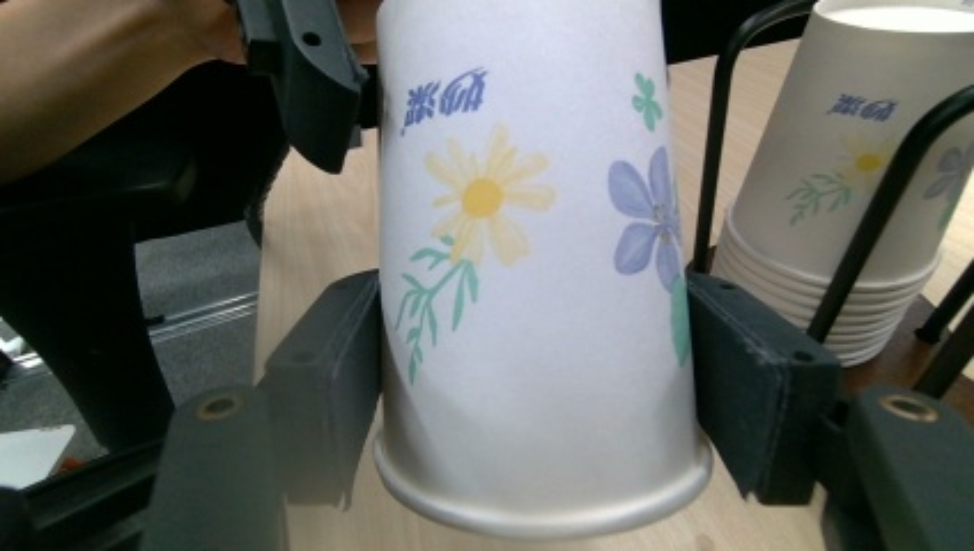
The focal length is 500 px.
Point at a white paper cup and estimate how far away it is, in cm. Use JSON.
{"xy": [543, 441], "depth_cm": 7.5}
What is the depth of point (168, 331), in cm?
123.0
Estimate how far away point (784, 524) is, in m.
0.166
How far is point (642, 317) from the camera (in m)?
0.078
